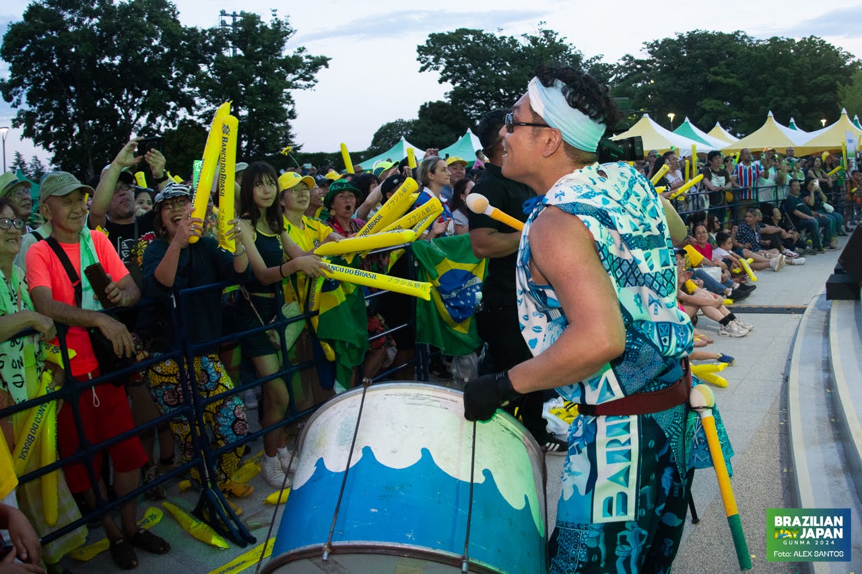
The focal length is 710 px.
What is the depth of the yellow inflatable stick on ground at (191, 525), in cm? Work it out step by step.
Edges: (161, 505), (228, 547)
Physical size ≈ 43.7 cm
Size in the image = sqrt((228 - 161)^2 + (547 - 505)^2) = 79 px
Distance from the camera = focal length * physical size / size in the image = 710 * 43.7 / 79 = 392.7 cm
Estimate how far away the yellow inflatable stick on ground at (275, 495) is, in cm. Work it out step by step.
Edges: (263, 501), (289, 493)
Physical size ≈ 16.6 cm
Size in the image = sqrt((289 - 263)^2 + (501 - 493)^2) = 27 px
Distance from the camera = focal length * physical size / size in the image = 710 * 16.6 / 27 = 436.5 cm
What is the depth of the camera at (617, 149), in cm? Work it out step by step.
Edges: (596, 150), (643, 148)
Physical size ≈ 15.0 cm
Size in the image = sqrt((643 - 596)^2 + (150 - 148)^2) = 47 px
Distance from the camera = focal length * physical size / size in the image = 710 * 15.0 / 47 = 226.6 cm
